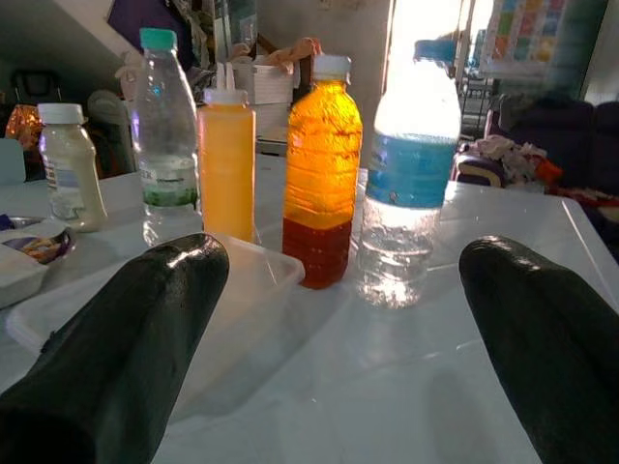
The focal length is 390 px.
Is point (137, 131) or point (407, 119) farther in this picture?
point (137, 131)

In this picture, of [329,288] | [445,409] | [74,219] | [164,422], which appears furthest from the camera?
[74,219]

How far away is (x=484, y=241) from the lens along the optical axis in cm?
9.5

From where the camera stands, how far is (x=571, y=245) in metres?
0.479

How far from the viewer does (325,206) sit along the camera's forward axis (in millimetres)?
348

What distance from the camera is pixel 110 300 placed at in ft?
0.212

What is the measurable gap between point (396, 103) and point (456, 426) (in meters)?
0.221

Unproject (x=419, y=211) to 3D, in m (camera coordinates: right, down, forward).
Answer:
(0.087, -0.014, 0.316)

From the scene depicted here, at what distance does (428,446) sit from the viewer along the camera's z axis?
0.210 m

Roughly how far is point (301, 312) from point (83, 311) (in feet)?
0.906

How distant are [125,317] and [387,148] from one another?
275 mm

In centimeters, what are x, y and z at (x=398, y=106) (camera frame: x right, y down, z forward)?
(6.7, -9.2, 29.8)

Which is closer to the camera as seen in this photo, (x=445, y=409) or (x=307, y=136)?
(x=445, y=409)

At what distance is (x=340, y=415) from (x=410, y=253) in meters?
0.147

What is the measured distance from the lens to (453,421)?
224 millimetres

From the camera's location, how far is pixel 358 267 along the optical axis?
37.1 cm

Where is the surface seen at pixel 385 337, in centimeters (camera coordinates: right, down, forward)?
(5.7, 8.3, 30.2)

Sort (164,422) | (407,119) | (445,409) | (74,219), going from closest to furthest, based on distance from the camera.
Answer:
(164,422)
(445,409)
(407,119)
(74,219)

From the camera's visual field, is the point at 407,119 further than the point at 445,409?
Yes

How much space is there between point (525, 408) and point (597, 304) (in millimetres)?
24

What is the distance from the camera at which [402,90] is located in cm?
29.8

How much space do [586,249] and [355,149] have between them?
32.2cm

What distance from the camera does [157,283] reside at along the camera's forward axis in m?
0.069
